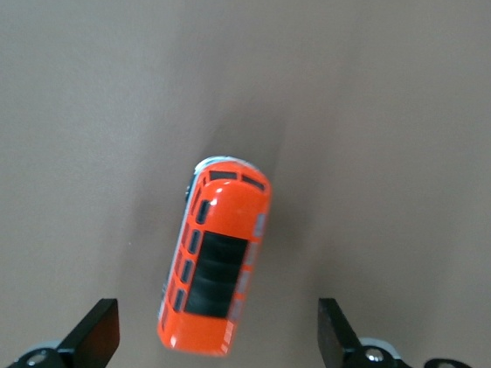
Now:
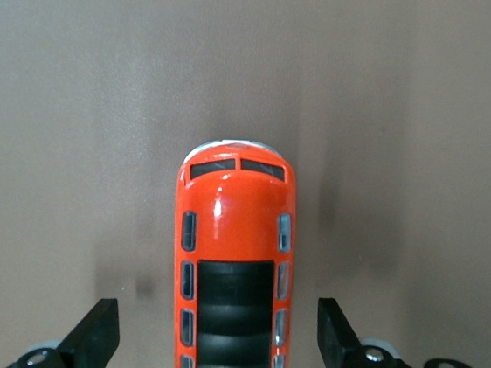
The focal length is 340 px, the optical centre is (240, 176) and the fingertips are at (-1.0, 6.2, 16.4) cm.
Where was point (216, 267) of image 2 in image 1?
[214, 237]
